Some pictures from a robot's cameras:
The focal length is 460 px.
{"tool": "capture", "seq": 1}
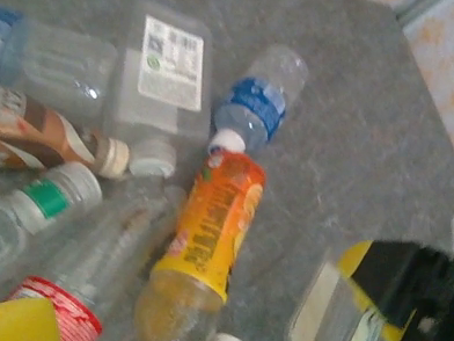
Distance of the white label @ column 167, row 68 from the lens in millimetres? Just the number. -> 415
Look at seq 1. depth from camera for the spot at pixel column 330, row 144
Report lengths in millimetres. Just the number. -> 577
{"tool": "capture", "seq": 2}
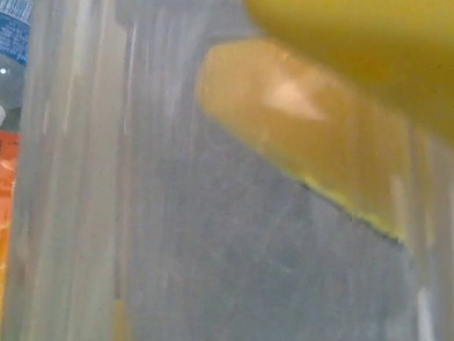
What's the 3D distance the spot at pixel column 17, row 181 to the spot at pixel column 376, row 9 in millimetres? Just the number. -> 248
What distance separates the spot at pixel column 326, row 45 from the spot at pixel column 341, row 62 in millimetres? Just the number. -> 2
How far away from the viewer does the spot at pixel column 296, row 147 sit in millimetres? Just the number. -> 91
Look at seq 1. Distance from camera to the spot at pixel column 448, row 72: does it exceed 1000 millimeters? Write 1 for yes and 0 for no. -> 0
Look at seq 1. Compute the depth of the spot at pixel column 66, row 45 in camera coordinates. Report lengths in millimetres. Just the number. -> 354
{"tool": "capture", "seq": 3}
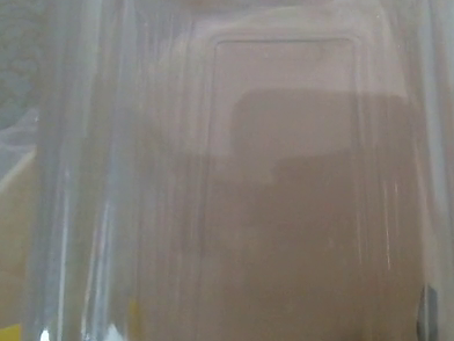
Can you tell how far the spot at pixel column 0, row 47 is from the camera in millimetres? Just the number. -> 222
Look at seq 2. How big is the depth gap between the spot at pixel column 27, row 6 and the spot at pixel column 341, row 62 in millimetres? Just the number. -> 246
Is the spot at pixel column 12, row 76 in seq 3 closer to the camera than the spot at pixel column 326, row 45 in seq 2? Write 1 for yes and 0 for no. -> 0
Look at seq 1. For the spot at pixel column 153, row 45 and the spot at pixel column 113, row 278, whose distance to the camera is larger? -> spot at pixel column 153, row 45
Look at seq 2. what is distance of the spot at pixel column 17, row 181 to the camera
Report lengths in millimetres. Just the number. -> 251
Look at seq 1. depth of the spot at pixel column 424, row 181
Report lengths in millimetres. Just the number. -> 662
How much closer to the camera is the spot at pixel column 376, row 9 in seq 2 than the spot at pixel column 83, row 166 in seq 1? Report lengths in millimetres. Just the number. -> 315
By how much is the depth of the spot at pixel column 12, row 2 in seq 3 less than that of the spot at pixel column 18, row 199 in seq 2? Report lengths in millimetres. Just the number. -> 42
